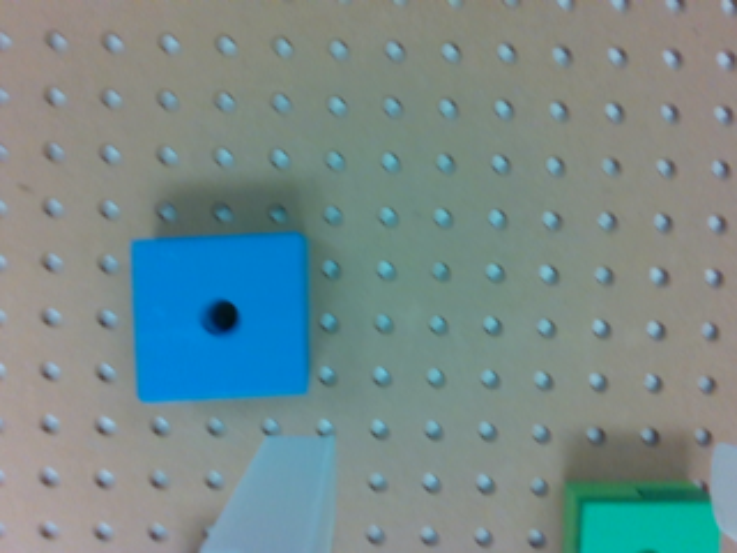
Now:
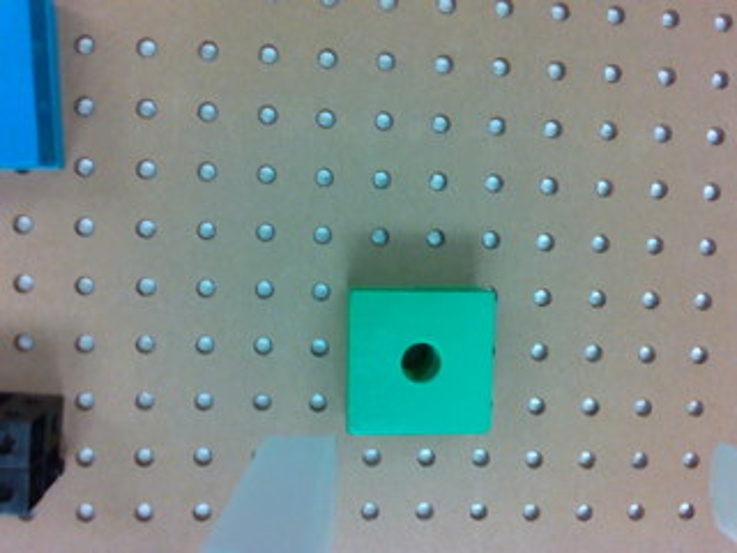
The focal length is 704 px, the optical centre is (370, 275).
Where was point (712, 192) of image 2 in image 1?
out of view
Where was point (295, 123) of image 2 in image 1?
[520, 335]
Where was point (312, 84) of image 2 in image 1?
[535, 299]
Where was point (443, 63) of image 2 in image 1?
[659, 276]
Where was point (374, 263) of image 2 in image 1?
[593, 464]
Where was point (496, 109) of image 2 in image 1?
[710, 318]
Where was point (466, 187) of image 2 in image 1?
[682, 391]
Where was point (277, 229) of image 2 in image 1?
[502, 432]
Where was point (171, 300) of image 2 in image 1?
[404, 499]
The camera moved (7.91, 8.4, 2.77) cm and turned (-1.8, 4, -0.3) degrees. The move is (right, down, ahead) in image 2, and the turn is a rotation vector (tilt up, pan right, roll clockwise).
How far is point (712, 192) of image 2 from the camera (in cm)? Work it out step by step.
Same point in image 1: out of view, so can't triangulate
Depth by eye ≈ 32.8 cm
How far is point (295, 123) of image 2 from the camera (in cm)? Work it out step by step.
Same point in image 1: (520, 335)
Lens distortion: small
With the camera's turn undone = (520, 335) rotated by (1.8, -4, 0.3) degrees = (469, 313)
Shift in y = 313 − 123 = 190 px
Pixels from centre = 313 − 275 = 38 px
Depth = (focal length × move down − pixels from centre × move ahead) ÷ shift = (704 × 8.4 − 38 × 2.77) ÷ 190 = (5913.6 − 105.26) ÷ 190 = 5808.34 ÷ 190 = 30.6 cm
